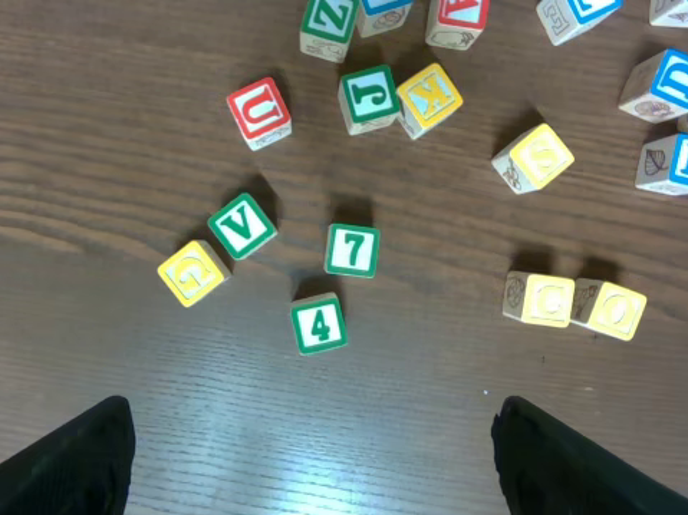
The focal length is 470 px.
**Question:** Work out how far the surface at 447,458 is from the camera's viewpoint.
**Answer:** 321 mm or so.

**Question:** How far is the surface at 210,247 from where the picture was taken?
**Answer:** 282 mm or so.

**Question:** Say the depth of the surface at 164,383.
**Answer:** Its depth is about 303 mm.

